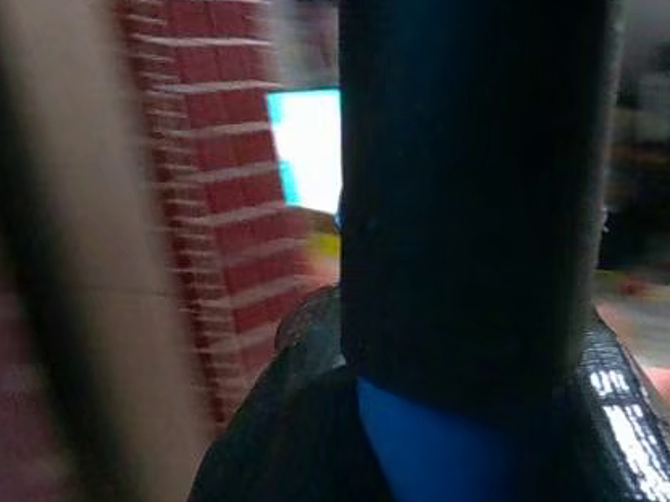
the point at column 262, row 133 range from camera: 0.839 m
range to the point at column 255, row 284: 0.824 m
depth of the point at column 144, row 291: 0.878 m
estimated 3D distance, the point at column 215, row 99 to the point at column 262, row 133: 0.072 m
